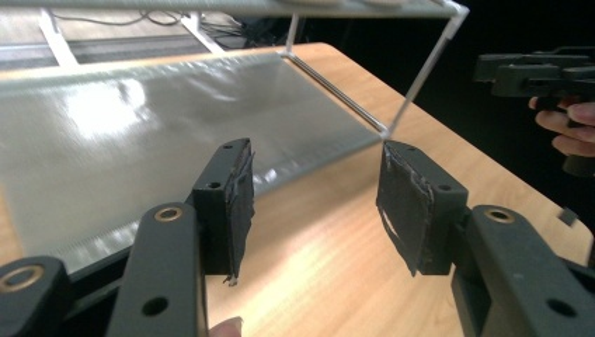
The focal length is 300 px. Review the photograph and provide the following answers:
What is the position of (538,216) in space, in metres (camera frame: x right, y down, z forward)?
(0.361, 0.073, 0.449)

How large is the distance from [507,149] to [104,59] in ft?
5.878

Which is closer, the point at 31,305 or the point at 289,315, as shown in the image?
the point at 31,305

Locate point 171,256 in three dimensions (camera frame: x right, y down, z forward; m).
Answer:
(-0.025, 0.018, 0.060)

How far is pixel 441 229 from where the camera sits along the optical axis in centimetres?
8.0

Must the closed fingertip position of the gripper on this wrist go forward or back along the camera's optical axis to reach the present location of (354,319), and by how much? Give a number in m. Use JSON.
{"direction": "forward", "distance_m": 0.148}

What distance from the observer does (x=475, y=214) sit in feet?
0.234

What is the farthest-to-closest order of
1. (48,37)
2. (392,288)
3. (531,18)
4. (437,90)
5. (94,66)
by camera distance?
(48,37) > (437,90) > (531,18) > (94,66) > (392,288)

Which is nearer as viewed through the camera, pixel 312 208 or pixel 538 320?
pixel 538 320

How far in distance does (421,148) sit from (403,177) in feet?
1.430

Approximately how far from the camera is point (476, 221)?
0.227 feet

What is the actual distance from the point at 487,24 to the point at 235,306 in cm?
123.7

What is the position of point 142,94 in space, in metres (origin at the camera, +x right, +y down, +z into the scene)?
(-0.195, -0.093, 0.384)

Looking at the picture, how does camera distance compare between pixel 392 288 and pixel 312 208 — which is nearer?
pixel 392 288

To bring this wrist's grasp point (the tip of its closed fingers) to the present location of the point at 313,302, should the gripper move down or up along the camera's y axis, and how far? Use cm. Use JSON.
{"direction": "down", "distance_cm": 10.9}

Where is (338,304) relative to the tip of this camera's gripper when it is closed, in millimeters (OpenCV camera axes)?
(27, 113, 154)

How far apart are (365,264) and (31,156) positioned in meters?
0.333

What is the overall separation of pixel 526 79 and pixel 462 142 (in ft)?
1.087

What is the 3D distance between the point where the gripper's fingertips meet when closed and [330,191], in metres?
0.251

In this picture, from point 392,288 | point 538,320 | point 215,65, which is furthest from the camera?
point 215,65

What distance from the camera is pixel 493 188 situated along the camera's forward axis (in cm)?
46.9

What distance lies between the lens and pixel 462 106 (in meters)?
1.168

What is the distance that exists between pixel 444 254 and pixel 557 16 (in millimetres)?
1221

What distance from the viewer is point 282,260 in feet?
0.922

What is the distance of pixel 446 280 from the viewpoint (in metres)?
0.317

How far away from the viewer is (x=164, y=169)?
0.313 metres

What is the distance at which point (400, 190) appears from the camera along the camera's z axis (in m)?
0.096
